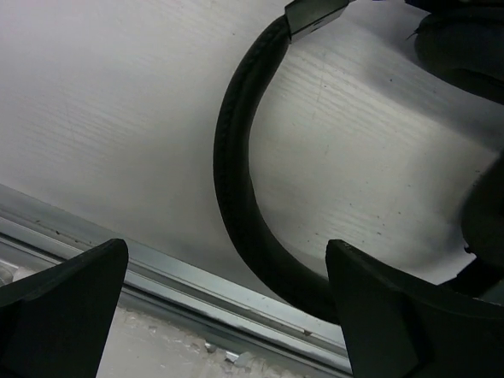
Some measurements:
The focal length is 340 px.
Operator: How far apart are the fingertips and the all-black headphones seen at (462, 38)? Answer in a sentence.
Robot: The all-black headphones seen at (462, 38) lies roughly 0.121 m from the fingertips.
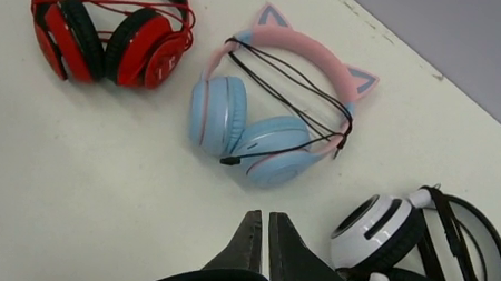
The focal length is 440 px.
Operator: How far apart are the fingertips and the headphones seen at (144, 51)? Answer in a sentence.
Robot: The headphones seen at (144, 51) lies roughly 0.335 m from the fingertips.
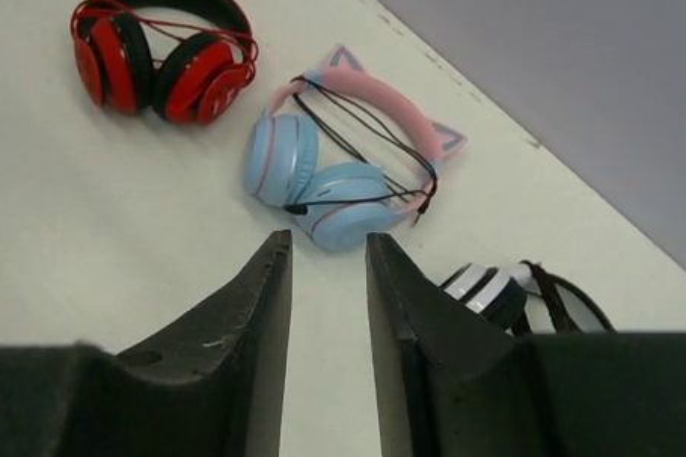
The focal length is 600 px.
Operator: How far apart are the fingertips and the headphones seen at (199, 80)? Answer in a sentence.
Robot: The headphones seen at (199, 80) lies roughly 0.385 m from the fingertips.
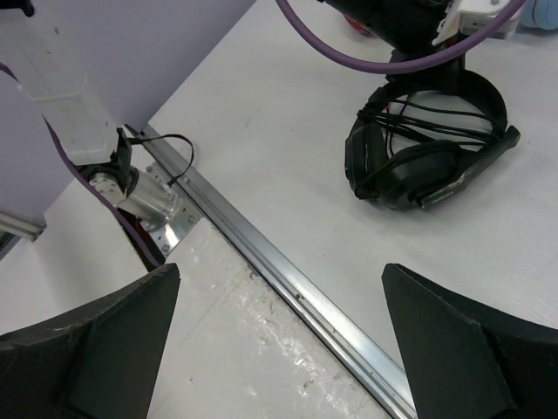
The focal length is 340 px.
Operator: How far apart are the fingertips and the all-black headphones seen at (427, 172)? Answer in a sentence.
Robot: The all-black headphones seen at (427, 172) lies roughly 0.239 m from the fingertips.
